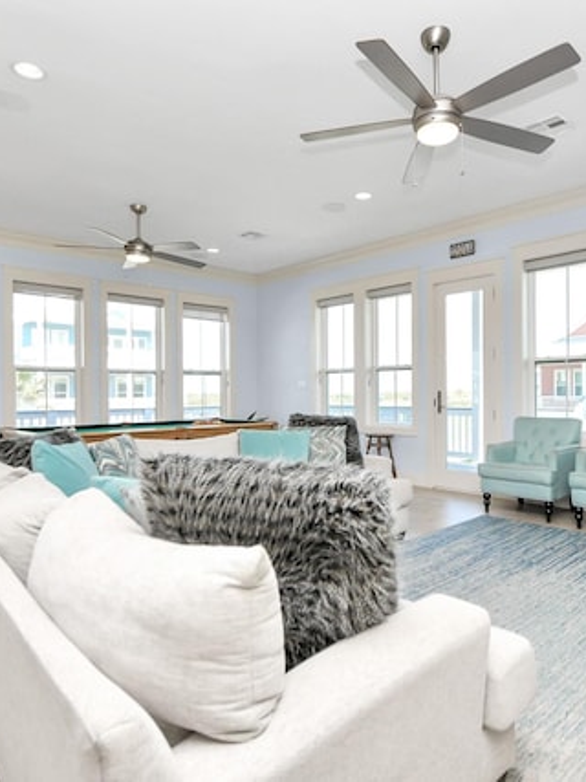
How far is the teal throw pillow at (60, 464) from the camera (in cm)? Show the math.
Edges: (31, 468), (97, 468)
Actual size ≈ 28.9 cm
Apparent size = 97 - 31 = 66 px
Focal length ≈ 550 px
Depth = focal length · actual size / apparent size = 550 · 28.9 / 66 = 240.8 cm
